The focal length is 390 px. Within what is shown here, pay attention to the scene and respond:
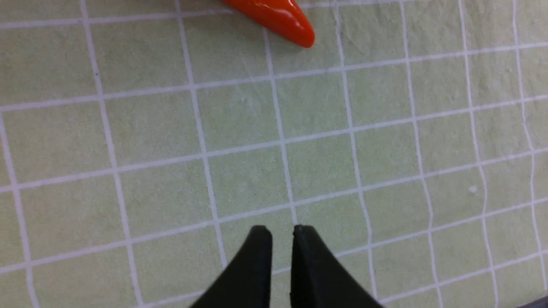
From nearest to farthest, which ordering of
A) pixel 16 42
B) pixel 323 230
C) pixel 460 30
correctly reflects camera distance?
pixel 16 42 → pixel 323 230 → pixel 460 30

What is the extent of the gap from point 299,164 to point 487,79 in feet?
0.520

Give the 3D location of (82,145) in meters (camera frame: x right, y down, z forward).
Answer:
(-0.103, -0.007, 0.207)

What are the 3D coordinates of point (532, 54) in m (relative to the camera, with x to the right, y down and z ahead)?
(0.197, -0.080, 0.298)

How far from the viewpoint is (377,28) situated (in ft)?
0.839

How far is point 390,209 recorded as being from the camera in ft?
0.862

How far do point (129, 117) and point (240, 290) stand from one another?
160 mm

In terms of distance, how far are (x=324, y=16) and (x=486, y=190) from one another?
0.570ft

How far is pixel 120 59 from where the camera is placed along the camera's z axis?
0.211m

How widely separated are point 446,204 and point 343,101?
10.7 cm

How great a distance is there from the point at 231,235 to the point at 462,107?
18.6 centimetres

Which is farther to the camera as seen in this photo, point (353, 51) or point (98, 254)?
point (353, 51)

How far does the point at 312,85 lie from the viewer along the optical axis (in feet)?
0.800

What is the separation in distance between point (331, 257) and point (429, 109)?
0.675ft

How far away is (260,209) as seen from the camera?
23.7cm

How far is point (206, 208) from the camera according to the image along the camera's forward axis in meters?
0.228

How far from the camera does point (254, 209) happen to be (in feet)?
0.775

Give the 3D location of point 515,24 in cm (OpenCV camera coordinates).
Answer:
(18.0, -10.2, 29.2)

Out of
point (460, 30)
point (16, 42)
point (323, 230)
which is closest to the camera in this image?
point (16, 42)

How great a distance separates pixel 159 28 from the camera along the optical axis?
0.216 meters

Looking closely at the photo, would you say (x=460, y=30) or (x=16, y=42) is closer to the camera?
(x=16, y=42)

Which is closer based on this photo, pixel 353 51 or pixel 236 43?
pixel 236 43

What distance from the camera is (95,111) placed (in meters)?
0.208
